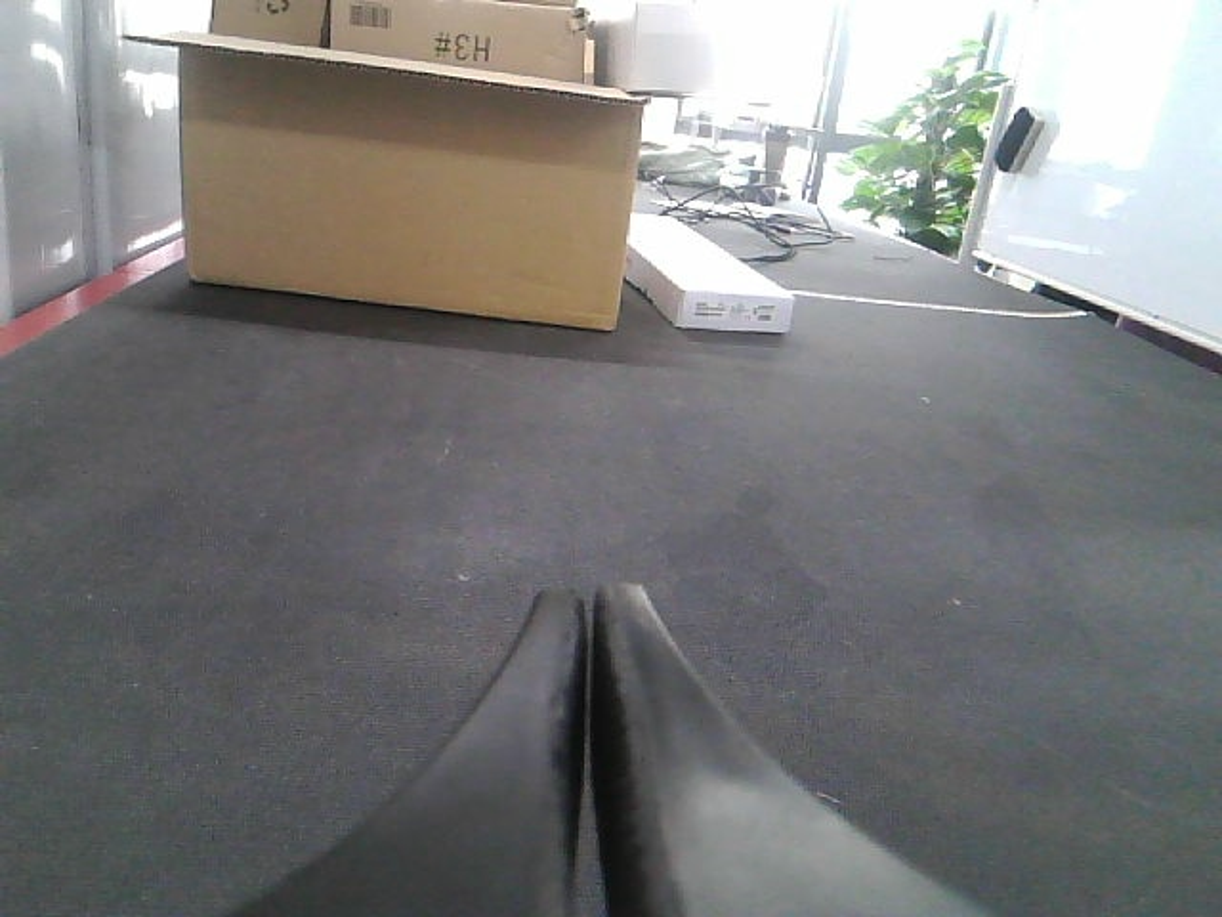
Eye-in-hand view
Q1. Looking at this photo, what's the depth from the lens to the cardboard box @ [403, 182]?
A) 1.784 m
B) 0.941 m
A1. B) 0.941 m

